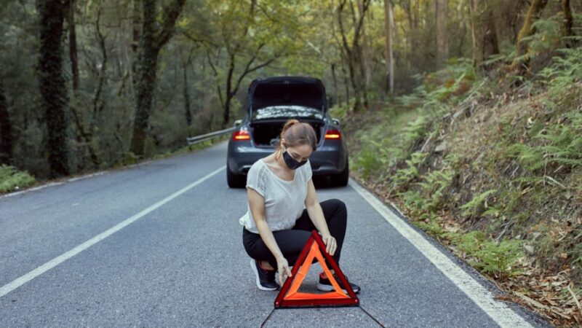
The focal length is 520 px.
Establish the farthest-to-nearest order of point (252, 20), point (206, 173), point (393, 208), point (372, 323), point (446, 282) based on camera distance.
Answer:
point (252, 20) → point (206, 173) → point (393, 208) → point (446, 282) → point (372, 323)

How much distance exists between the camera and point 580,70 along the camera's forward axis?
674cm

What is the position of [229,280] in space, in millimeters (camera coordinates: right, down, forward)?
(-526, 1000, 4453)

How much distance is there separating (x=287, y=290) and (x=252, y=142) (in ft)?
20.9

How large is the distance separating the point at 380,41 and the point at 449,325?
41.6 meters

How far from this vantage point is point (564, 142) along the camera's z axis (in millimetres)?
5688

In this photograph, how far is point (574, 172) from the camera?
518cm

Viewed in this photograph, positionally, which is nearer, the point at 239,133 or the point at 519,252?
the point at 519,252

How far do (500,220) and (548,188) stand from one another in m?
0.58

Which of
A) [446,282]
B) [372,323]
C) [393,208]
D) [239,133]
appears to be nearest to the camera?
[372,323]

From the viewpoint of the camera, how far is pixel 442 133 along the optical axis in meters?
9.41

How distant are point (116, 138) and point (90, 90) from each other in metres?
7.33

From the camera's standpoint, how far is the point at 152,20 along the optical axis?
766 inches

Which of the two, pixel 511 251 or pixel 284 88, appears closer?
pixel 511 251

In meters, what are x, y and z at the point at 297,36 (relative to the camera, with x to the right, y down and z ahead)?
(0.35, -7.26, 29.58)

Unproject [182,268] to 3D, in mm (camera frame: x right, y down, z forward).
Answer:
(-1013, 972, 4844)

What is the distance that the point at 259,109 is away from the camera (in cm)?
1062

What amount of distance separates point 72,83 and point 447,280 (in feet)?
88.3

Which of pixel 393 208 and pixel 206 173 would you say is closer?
pixel 393 208

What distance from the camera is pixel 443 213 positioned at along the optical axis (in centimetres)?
705

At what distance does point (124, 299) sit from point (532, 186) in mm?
4287

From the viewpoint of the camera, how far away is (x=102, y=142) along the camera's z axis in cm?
3297

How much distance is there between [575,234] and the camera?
173 inches
